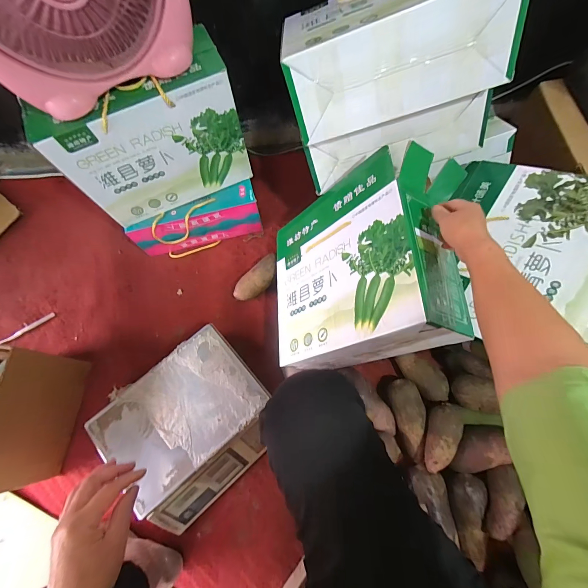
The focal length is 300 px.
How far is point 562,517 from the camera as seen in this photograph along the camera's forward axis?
182 millimetres

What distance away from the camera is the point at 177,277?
0.856 metres

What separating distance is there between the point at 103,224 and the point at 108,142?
41.3 cm

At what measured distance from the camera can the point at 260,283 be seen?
788 millimetres

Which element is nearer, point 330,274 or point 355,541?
point 355,541

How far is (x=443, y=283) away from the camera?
47.7 centimetres

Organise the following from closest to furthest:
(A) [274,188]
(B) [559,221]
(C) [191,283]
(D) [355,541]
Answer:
1. (D) [355,541]
2. (B) [559,221]
3. (C) [191,283]
4. (A) [274,188]

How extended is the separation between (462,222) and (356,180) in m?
0.249

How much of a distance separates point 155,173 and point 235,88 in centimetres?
43.5

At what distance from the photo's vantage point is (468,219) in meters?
0.418

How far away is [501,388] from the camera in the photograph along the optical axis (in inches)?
11.45

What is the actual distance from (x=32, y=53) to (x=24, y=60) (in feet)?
0.215

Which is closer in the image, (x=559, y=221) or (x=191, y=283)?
(x=559, y=221)

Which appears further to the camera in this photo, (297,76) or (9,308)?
(9,308)

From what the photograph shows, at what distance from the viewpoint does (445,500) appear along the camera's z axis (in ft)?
1.981

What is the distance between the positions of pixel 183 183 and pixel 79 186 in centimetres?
20.6

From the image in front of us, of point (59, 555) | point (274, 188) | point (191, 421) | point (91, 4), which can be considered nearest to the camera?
point (59, 555)

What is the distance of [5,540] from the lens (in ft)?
2.214

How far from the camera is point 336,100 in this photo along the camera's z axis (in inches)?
20.27

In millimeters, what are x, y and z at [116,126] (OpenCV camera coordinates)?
(-318, -301, 543)

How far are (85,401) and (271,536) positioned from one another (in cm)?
55.2

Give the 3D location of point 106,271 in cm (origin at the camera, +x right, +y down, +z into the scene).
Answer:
(-54.3, -6.6, 87.3)

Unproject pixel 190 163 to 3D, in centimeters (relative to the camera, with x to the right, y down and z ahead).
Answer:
(-23.0, -29.3, 67.5)
